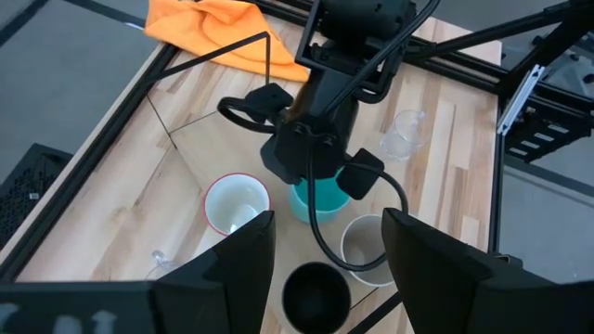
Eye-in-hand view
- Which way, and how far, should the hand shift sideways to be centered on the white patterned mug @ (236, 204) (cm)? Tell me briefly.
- 10.7 centimeters to the left, roughly.
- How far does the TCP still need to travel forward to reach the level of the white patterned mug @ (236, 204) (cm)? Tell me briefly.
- Around 31.2 centimeters to go.
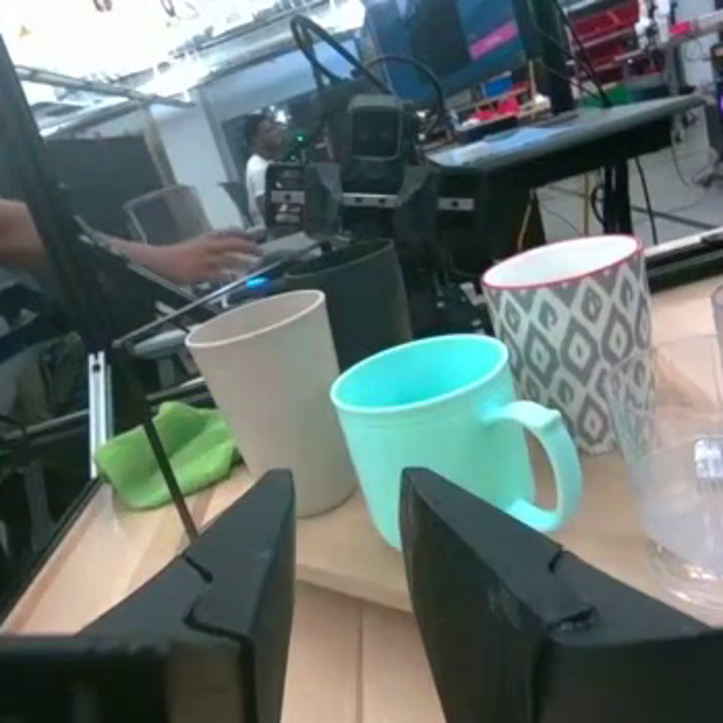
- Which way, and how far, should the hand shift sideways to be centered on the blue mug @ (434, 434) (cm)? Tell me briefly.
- 5.4 centimeters to the right, roughly.
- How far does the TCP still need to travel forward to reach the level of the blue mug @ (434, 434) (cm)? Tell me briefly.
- Around 16.6 centimeters to go.
